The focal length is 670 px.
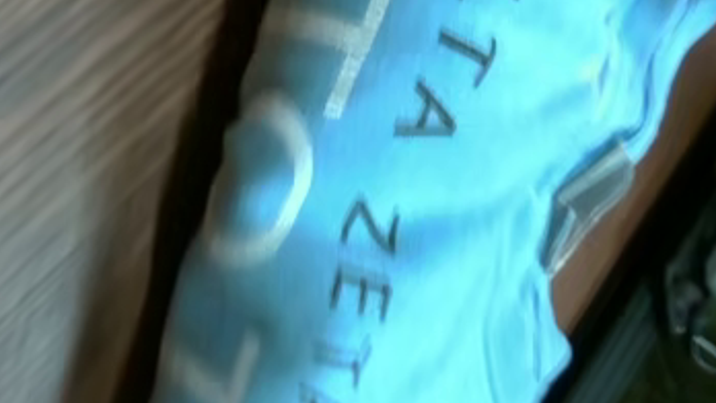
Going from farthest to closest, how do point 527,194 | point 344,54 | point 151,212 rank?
point 527,194
point 151,212
point 344,54

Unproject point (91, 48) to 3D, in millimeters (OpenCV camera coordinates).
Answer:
(-58, -33, 144)

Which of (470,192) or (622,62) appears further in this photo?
(622,62)

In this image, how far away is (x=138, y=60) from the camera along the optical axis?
152 mm

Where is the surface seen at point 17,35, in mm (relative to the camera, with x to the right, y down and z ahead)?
(-68, -33, 132)

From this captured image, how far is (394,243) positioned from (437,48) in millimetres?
45

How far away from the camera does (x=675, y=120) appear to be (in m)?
0.392

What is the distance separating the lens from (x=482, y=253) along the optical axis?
17.6 centimetres

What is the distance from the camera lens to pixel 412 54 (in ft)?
0.484

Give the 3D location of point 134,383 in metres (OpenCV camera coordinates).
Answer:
(-0.059, 0.048, 0.174)

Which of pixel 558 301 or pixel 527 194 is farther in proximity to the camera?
pixel 558 301

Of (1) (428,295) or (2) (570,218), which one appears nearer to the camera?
(1) (428,295)

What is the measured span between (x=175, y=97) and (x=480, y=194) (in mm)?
78

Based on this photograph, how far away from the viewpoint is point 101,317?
16.1cm

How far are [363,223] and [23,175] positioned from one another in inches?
2.91

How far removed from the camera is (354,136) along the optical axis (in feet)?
0.479

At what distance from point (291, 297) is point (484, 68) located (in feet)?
0.227

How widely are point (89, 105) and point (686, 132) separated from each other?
0.367 meters

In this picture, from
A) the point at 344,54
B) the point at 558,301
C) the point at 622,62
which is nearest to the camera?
the point at 344,54

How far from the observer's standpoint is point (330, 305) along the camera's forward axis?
0.148 meters

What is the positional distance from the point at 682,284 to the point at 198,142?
1.075 feet

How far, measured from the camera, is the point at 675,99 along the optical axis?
0.383m

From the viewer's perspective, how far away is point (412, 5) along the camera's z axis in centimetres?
14.6
